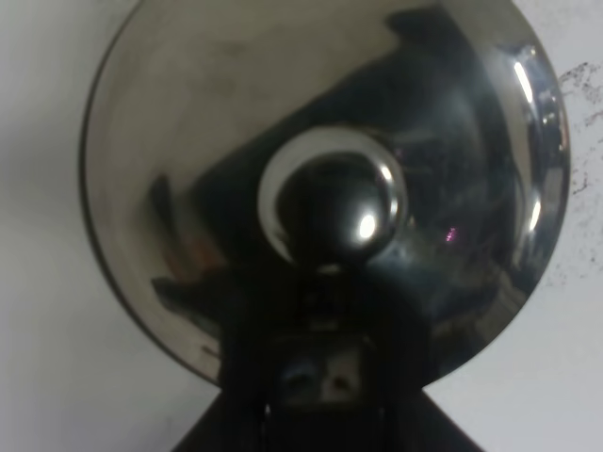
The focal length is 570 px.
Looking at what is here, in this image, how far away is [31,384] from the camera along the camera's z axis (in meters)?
0.187

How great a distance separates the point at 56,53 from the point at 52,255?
0.062 meters

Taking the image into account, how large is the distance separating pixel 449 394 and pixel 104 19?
15.7cm

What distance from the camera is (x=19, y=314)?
185 millimetres

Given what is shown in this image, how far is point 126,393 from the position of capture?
187 millimetres

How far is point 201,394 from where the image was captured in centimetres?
18.6

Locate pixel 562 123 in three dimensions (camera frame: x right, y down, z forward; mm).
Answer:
(76, -29, 168)

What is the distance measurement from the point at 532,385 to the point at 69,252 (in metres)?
0.152

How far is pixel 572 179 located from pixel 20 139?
0.169 metres

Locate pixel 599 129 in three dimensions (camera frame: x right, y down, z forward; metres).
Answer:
(0.090, -0.028, 0.173)

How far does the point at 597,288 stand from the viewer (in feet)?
0.588

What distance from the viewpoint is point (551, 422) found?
0.605 ft

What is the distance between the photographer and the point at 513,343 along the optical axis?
18.2cm

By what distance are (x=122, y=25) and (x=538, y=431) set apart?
0.179 m

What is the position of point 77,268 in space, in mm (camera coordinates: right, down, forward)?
(-70, 14, 183)

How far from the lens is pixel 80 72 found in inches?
6.89

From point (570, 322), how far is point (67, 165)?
0.164 m

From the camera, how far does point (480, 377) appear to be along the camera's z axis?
183mm
